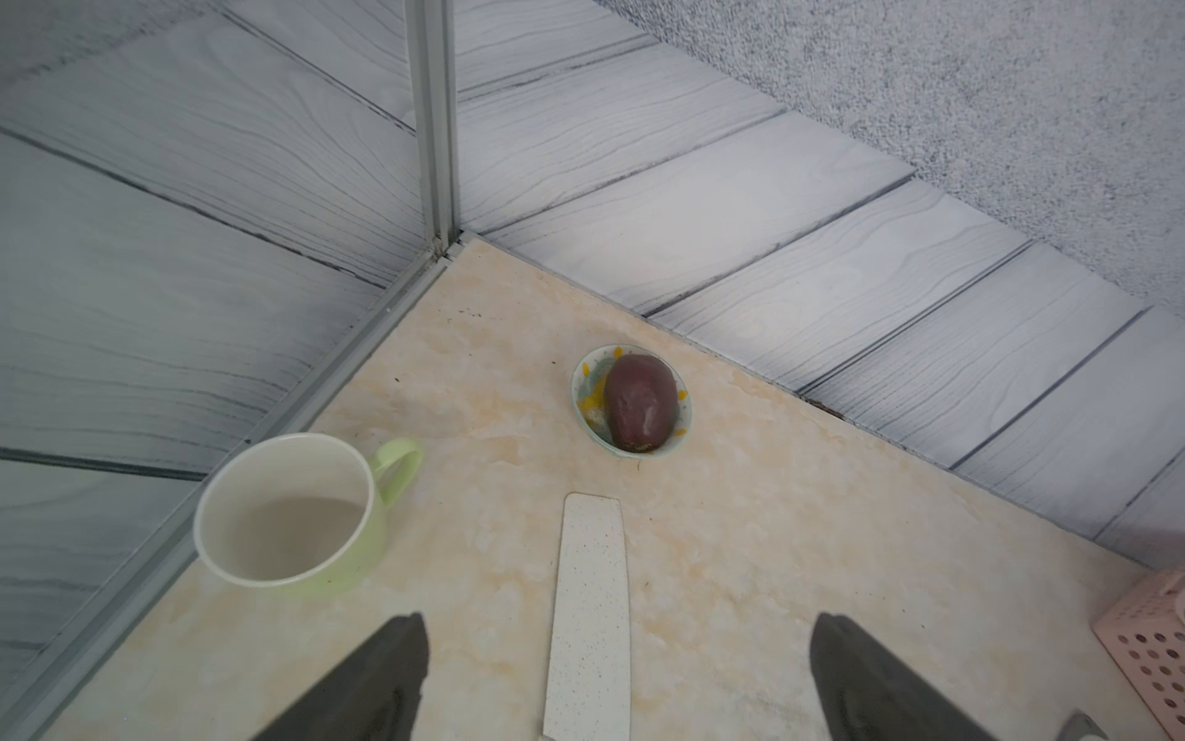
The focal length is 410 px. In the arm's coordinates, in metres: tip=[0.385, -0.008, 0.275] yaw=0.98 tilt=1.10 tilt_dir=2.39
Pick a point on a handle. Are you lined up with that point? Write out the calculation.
Handle: at (401, 449)
Going straight down, the gripper lands at: (496, 667)
Offset right in the picture ≈ -0.084 m
Offset up in the picture ≈ 0.107 m
Picture right, in the arm's axes = (cos(yaw), sin(yaw)) = (cos(0.98), sin(0.98)) = (0.557, 0.830)
Picture up, in the arm's axes = (-sin(yaw), cos(yaw)) = (-0.830, 0.557)
Move = offset right × picture right + offset up × picture up = -0.084 × (0.557, 0.830) + 0.107 × (-0.830, 0.557) = (-0.136, -0.010) m
Target = tip + move = (0.385, -0.008) + (-0.136, -0.010) = (0.249, -0.018) m
Length of the move = √((-0.136)² + (-0.010)²) = 0.136 m
Lined up (within 0.02 m)? 0.136 ≥ 0.02, so no
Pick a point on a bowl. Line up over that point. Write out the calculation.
Bowl: at (590, 372)
Going straight down, the gripper lands at: (496, 667)
Offset right in the picture ≈ 0.055 m
Offset up in the picture ≈ 0.227 m
Picture right, in the arm's axes = (cos(yaw), sin(yaw)) = (cos(0.98), sin(0.98)) = (0.557, 0.830)
Picture up, in the arm's axes = (-sin(yaw), cos(yaw)) = (-0.830, 0.557)
Move = offset right × picture right + offset up × picture up = 0.055 × (0.557, 0.830) + 0.227 × (-0.830, 0.557) = (-0.158, 0.172) m
Target = tip + move = (0.385, -0.008) + (-0.158, 0.172) = (0.227, 0.164) m
Length of the move = √((-0.158)² + 0.172²) = 0.234 m
Lined up to begin with (within 0.02 m)? 0.234 ≥ 0.02, so no
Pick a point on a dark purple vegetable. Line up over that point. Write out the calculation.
Dark purple vegetable: at (639, 384)
Going straight down, the gripper lands at: (496, 667)
Offset right in the picture ≈ 0.091 m
Offset up in the picture ≈ 0.197 m
Picture right, in the arm's axes = (cos(yaw), sin(yaw)) = (cos(0.98), sin(0.98)) = (0.557, 0.830)
Picture up, in the arm's axes = (-sin(yaw), cos(yaw)) = (-0.830, 0.557)
Move = offset right × picture right + offset up × picture up = 0.091 × (0.557, 0.830) + 0.197 × (-0.830, 0.557) = (-0.113, 0.185) m
Target = tip + move = (0.385, -0.008) + (-0.113, 0.185) = (0.272, 0.177) m
Length of the move = √((-0.113)² + 0.185²) = 0.217 m
Lined up to begin with (within 0.02 m)? 0.217 ≥ 0.02, so no
